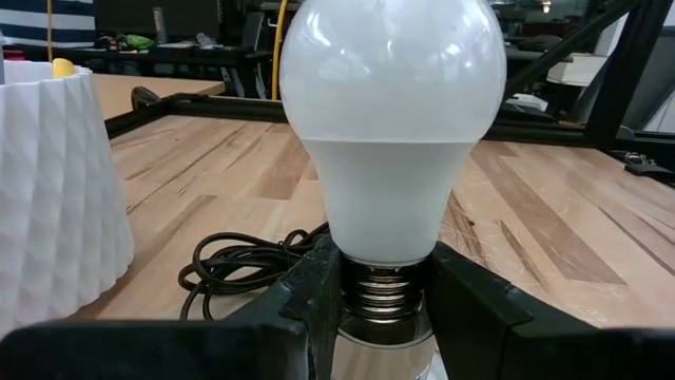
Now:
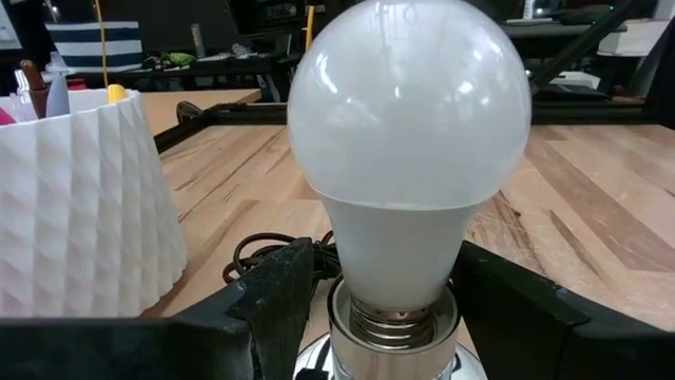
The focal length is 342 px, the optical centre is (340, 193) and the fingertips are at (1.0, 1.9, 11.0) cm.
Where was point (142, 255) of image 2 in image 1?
[83, 248]
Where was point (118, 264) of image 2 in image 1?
[53, 257]
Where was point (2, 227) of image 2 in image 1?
out of view
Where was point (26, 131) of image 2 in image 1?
out of view
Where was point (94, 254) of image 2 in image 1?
[24, 245]
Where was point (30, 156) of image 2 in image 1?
out of view
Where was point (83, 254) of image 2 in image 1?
[11, 245]
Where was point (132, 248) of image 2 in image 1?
[71, 240]
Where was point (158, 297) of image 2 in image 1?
[98, 293]
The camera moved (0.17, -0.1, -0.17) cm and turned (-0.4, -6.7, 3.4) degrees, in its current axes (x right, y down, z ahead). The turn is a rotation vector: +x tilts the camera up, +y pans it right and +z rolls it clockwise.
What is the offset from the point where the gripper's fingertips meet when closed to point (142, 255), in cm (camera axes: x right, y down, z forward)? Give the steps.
In image 1: (83, 248)
Lens distortion: small
With the camera's turn undone = (83, 248) rotated by (0.4, 6.7, -3.4) degrees = (144, 254)
Parallax in x = 144 - 142 = 2 px, too small to triangulate
Depth by eye: about 19.2 cm
Right of the camera = (x - centre x) * depth / focal length = (142 - 340) * 19.2 / 342 = -11.1 cm
Down from the camera = (y - centre y) * depth / focal length = (255 - 193) * 19.2 / 342 = 3.5 cm
Offset = (right, down, depth) - fingertips = (-11.1, 3.5, 19.2) - (1.0, 1.9, 11.0) = (-12.1, 1.6, 8.2) cm
Between the fingers? no
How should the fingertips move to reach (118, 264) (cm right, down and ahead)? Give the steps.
In image 1: (53, 257)
Lens distortion: small
With the camera's turn undone = (53, 257) rotated by (0.4, 6.7, -3.4) degrees = (119, 264)
Parallax in x = 119 - 118 = 1 px, too small to triangulate
Depth by eye: about 18.0 cm
Right of the camera = (x - centre x) * depth / focal length = (118 - 340) * 18.0 / 342 = -11.7 cm
Down from the camera = (y - centre y) * depth / focal length = (264 - 193) * 18.0 / 342 = 3.7 cm
Offset = (right, down, depth) - fingertips = (-11.7, 3.7, 18.0) - (1.0, 1.9, 11.0) = (-12.7, 1.8, 7.0) cm
Between the fingers? no
